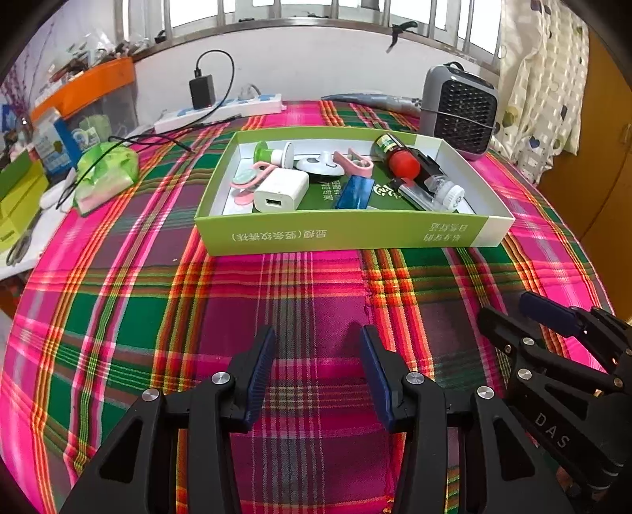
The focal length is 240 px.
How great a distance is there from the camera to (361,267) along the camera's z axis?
6.16 inches

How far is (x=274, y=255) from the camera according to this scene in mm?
161

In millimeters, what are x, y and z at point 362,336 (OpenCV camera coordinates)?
(23, 32, 113)

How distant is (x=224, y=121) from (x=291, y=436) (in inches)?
17.55

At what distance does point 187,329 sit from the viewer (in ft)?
0.41

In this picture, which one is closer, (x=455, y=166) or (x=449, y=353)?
(x=449, y=353)

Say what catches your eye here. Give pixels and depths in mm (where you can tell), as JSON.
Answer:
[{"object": "orange-lidded bin", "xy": [90, 85]}, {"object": "pink clip", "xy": [357, 160], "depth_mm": 220}, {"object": "power strip", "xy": [221, 113], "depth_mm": 349}, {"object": "grey fan heater", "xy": [458, 111], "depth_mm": 227}, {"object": "blue case", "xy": [354, 193], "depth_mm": 180}, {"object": "red-capped bottle", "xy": [399, 158], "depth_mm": 205}]

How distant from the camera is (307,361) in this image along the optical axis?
0.12 m

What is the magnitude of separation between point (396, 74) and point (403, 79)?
0.089 ft

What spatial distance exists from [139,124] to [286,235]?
0.68m

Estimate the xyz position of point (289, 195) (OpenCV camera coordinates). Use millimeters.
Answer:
(-18, -52, 167)

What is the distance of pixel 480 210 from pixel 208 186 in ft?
0.78

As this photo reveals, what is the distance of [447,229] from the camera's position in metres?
0.15

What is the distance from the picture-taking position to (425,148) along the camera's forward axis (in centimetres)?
24.3

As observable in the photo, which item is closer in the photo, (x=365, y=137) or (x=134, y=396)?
(x=134, y=396)

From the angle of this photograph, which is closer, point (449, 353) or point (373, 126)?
point (449, 353)

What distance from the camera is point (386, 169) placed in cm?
23.6

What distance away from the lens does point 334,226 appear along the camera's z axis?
0.476 feet
